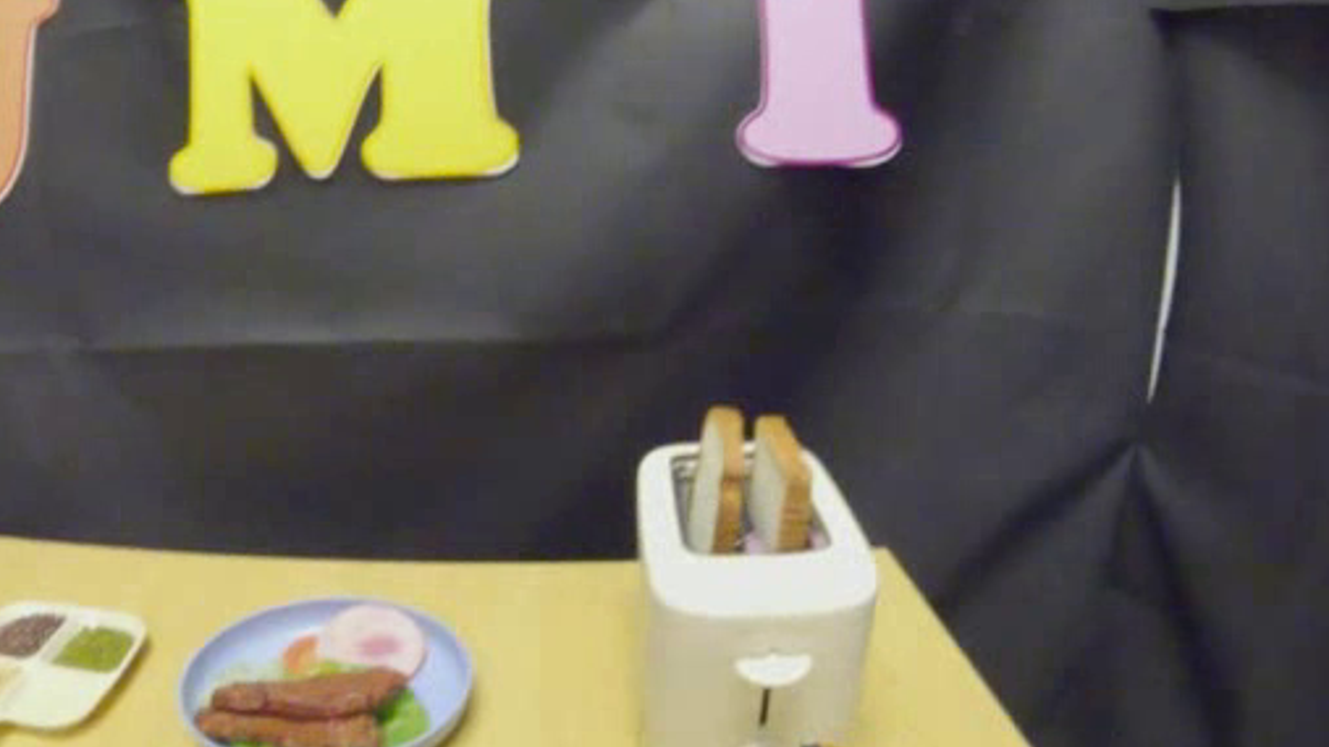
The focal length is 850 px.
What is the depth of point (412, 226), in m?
0.761
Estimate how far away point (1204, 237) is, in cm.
71.3
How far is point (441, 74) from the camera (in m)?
0.730
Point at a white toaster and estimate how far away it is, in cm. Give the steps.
Position in the image: (761, 614)
Endpoints: (647, 618), (870, 613)
Apparent size = sqrt((870 - 647)^2 + (618 - 613)^2) = 223 px
Real size: about 11.1 cm
Distance from the camera = focal length * real size / apparent size = 850 * 11.1 / 223 = 42.3 cm
